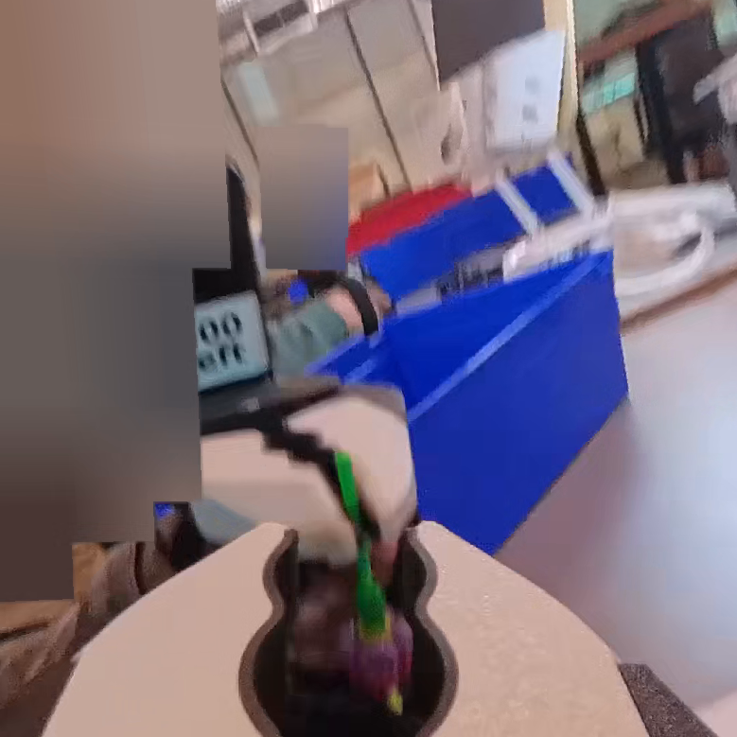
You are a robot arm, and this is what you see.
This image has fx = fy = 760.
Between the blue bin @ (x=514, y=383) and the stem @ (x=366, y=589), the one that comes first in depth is the stem.
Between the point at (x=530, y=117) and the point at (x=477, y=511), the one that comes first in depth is the point at (x=477, y=511).
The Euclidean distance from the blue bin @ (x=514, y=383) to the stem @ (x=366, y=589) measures eleven inches.
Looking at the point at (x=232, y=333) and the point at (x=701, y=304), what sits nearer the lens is the point at (x=232, y=333).
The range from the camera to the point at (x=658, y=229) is thirty-five inches.
